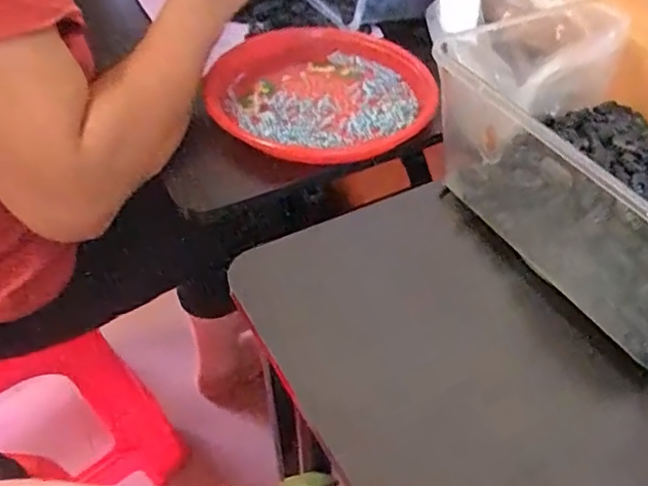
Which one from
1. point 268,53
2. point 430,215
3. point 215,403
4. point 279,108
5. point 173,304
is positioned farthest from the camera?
point 215,403

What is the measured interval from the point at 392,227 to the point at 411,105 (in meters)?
0.194

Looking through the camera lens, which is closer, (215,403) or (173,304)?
(173,304)

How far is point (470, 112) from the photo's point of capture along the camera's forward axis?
562mm

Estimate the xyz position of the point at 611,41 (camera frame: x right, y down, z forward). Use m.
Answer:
(0.310, -0.217, 0.630)

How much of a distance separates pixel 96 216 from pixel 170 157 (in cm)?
9.0

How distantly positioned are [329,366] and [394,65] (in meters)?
0.365

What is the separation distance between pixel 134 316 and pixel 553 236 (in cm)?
96.9

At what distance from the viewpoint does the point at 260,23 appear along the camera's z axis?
833 millimetres

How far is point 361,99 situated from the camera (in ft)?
2.271

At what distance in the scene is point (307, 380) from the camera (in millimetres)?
608

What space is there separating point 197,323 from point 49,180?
741mm

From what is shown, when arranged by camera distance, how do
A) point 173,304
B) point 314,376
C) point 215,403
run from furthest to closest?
1. point 215,403
2. point 173,304
3. point 314,376

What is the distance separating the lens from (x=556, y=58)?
58.6 centimetres

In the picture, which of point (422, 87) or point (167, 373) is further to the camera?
point (167, 373)

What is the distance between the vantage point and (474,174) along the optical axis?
0.560m

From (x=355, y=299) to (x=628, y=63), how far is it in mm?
409

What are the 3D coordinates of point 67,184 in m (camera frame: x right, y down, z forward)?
(-0.214, -0.050, 0.547)

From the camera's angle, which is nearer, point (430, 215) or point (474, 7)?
point (430, 215)

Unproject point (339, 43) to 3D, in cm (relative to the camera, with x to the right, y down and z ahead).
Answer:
(2.3, -25.3, 78.5)

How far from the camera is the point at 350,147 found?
0.606m

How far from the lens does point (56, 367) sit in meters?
0.886

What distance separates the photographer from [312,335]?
0.599 m
